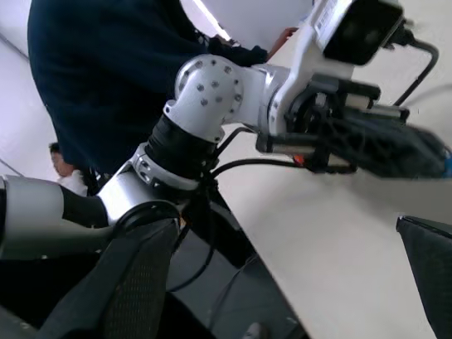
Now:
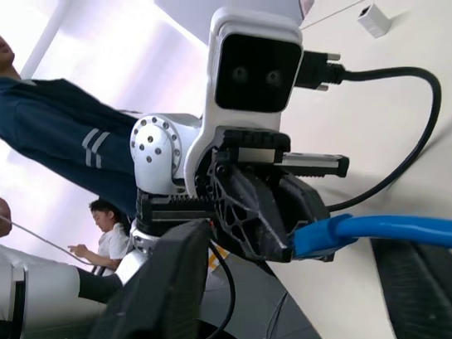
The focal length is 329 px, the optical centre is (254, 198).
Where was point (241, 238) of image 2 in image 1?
moved
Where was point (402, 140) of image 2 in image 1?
hidden
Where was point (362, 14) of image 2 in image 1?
hidden
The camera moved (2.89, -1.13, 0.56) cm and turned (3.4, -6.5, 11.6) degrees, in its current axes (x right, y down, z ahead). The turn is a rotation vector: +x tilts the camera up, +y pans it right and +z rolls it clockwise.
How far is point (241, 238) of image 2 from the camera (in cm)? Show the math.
In image 1: it moved, so can't triangulate
Depth ≈ 13.1 cm
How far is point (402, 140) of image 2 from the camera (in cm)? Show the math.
In image 1: hidden, so can't triangulate
Depth ≈ 27.1 cm
